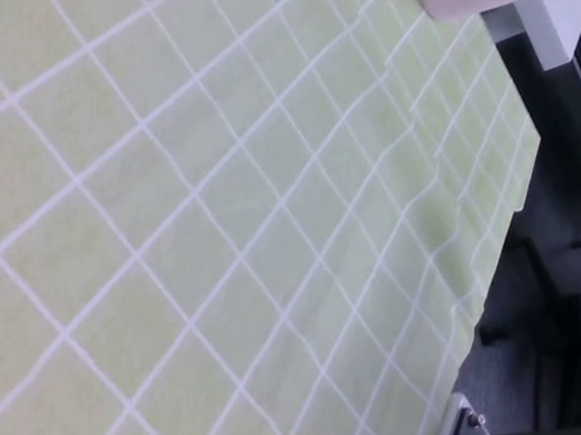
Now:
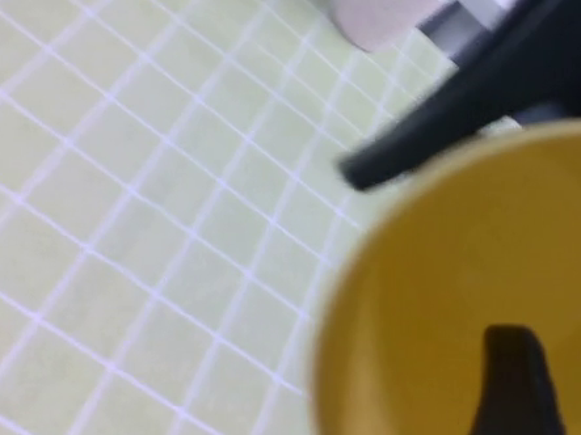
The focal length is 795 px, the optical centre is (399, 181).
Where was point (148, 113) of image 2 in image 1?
[229, 5]
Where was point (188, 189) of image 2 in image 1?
[247, 97]
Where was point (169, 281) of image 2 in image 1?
[210, 184]
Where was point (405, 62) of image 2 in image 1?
[463, 42]
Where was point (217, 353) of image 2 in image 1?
[236, 273]
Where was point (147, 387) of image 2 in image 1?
[165, 286]
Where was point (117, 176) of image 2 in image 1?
[186, 59]
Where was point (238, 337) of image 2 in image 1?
[258, 263]
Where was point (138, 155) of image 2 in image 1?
[210, 45]
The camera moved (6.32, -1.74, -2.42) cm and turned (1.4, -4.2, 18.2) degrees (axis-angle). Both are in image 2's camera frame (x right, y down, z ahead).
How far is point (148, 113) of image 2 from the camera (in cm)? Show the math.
Match in image 1: (229, 5)
Lens distortion: small
Corrected for the turn = (229, 5) rotated by (-1.4, 4.2, -18.2) degrees = (246, 79)
Disparity in x = 246 − 148 = 98 px
Pixels from centre = 246 − 399 = -153 px
Depth = (focal length × move right − pixels from centre × move ahead) / disparity = (795 × 6.32 − (-153) × (-2.42)) / 98 = (5024.4 − 370.26) / 98 = 4654.14 / 98 = 47.5 cm
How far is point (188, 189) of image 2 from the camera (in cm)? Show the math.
Match in image 1: (247, 97)
Lens distortion: small
Corrected for the turn = (247, 97) rotated by (-1.4, 4.2, -18.2) degrees = (291, 159)
Disparity in x = 291 − 188 = 103 px
Pixels from centre = 291 − 399 = -108 px
Depth = (focal length × move right − pixels from centre × move ahead) / disparity = (795 × 6.32 − (-108) × (-2.42)) / 103 = (5024.4 − 261.36) / 103 = 4763.04 / 103 = 46.2 cm
